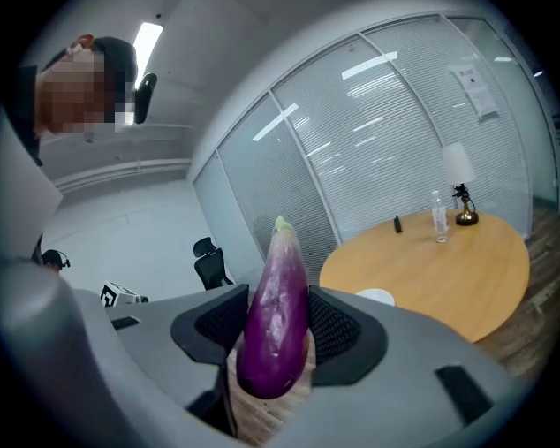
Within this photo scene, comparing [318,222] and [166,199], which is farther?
[166,199]

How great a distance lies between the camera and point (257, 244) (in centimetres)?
184.6

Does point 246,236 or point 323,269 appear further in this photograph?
point 246,236

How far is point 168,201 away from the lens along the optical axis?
6.857ft

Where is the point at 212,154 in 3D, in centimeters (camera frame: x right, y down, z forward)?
(-105.4, -108.5, 181.4)

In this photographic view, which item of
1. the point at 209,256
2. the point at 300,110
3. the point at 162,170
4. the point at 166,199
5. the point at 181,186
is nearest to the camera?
the point at 300,110

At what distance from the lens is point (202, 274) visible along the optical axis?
132.5 centimetres

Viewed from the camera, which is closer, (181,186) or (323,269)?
(323,269)

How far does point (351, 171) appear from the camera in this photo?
0.98 m

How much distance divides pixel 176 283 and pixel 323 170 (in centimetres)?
271.0

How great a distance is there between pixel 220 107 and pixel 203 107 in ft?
1.71

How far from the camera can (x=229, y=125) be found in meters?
1.49

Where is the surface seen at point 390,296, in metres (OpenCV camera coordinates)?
(0.356, 0.235, 0.328)

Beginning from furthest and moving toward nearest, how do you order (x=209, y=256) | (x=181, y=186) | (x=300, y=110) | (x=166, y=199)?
(x=181, y=186), (x=166, y=199), (x=209, y=256), (x=300, y=110)

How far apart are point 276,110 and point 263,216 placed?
1212 mm

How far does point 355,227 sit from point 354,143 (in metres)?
0.71

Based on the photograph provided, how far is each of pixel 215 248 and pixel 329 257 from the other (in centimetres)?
141.4

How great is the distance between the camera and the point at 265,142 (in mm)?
1317

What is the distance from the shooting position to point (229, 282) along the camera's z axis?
169.0cm

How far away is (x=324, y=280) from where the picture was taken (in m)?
0.62

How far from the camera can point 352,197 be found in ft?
3.39

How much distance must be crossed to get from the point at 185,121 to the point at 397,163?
3.52 metres

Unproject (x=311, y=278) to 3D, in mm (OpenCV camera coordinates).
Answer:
(378, 663, 1533)
